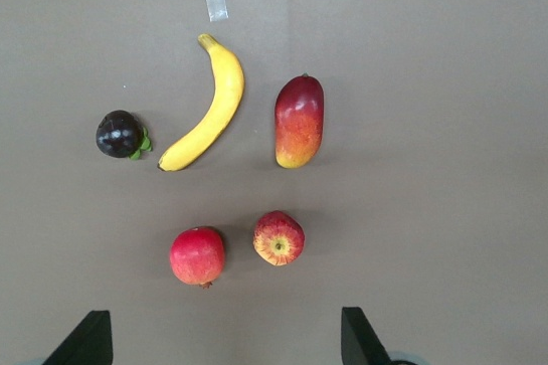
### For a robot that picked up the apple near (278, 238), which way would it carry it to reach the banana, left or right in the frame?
Left.

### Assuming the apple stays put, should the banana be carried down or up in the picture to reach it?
Down.

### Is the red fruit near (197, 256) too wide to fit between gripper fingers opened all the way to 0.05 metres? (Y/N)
Y.

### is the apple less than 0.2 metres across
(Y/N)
Y.

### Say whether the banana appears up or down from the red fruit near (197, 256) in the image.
Up.

